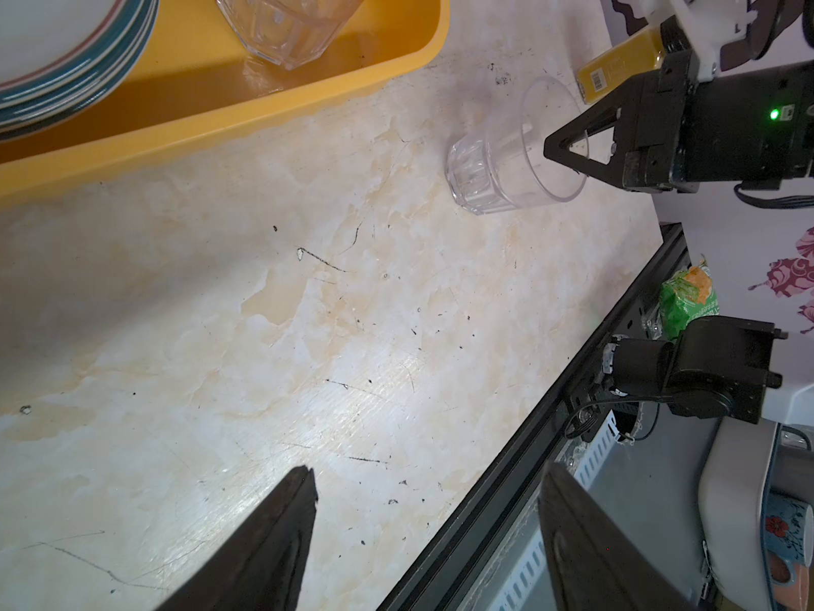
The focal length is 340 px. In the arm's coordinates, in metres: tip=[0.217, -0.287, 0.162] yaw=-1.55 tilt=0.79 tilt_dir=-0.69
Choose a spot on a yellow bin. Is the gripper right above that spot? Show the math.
Yellow bin: at (186, 103)
Spot straight below the gripper: (288, 396)
Offset right in the image ~ -0.064 m
Offset up in the image ~ 0.159 m
Image right, in the arm's axes = (cos(yaw), sin(yaw)) = (cos(-1.55), sin(-1.55)) = (0.021, -1.000)
Image up, in the arm's axes = (-sin(yaw), cos(yaw)) = (1.000, 0.021)
Move = offset right * image right + offset up * image up = -0.064 * (0.021, -1.000) + 0.159 * (1.000, 0.021) = (0.158, 0.067) m
Target = tip + move = (0.217, -0.287) + (0.158, 0.067) = (0.375, -0.220) m
Length of the move = sqrt(0.158**2 + 0.067**2) = 0.172 m
Lined up (within 0.02 m)? 0.172 >= 0.02, so no
